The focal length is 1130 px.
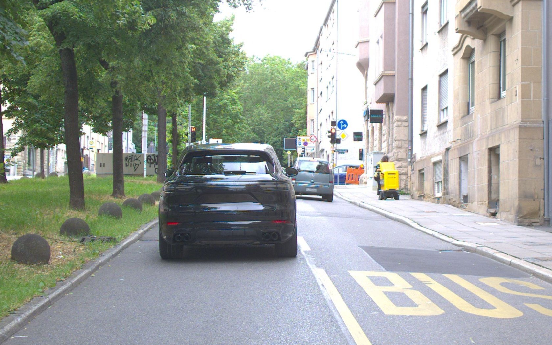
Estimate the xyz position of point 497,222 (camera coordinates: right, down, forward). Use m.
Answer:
(5.35, 1.21, 27.24)

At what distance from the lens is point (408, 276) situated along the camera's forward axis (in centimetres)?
1456

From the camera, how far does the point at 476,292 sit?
12.8m

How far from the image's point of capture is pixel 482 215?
30.0 metres

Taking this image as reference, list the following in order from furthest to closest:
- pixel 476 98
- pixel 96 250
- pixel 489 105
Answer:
pixel 476 98
pixel 489 105
pixel 96 250

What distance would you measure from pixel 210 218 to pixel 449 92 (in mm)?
24273

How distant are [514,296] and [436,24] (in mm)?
30197

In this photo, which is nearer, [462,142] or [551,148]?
[551,148]

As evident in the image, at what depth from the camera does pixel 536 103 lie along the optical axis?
86.3ft

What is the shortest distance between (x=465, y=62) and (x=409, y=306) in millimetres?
24636

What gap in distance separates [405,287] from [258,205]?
272 centimetres

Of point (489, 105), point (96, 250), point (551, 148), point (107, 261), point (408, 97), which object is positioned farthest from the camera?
point (408, 97)

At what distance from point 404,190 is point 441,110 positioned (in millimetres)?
4486

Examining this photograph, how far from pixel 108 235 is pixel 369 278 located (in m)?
5.73

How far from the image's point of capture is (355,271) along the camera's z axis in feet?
48.4

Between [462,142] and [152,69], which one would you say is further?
[462,142]

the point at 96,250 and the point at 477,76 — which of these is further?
the point at 477,76

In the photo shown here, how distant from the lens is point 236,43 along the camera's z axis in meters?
50.0

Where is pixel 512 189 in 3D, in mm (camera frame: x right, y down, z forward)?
(5826, 420, 27751)

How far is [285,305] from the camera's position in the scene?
11272 millimetres

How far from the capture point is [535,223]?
85.7 ft

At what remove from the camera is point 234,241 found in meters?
15.2

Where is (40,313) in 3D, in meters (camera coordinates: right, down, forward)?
(-2.21, 1.31, 10.54)
